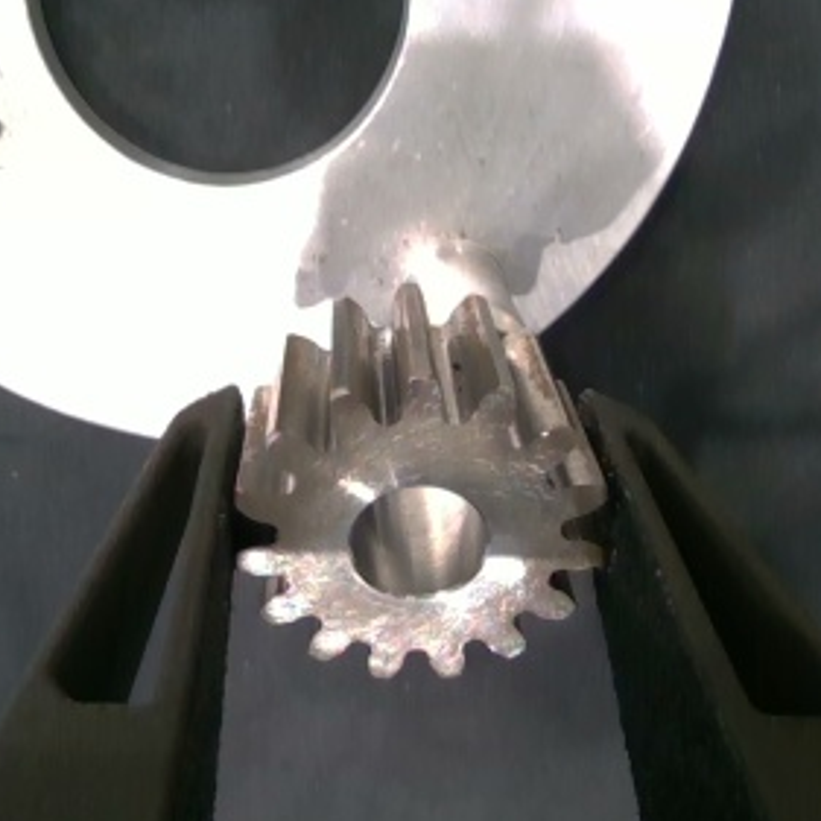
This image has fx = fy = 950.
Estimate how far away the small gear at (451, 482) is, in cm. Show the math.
Actual size: about 3.9 cm
Edges: (241, 482), (603, 482)
Size in the image = 603 - 241 = 362 px
Depth = focal length * actual size / size in the image = 950 * 3.9 / 362 = 10.2 cm
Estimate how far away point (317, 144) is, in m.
0.142
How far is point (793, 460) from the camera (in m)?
0.175
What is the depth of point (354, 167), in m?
0.141
